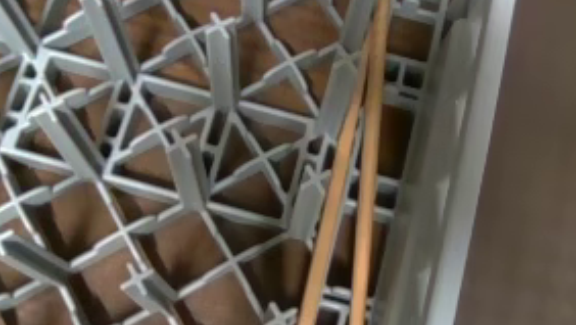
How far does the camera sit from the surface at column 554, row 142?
~358 mm

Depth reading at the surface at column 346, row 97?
~300 mm

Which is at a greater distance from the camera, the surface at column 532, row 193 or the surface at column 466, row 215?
The surface at column 532, row 193

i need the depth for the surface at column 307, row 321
~303 mm

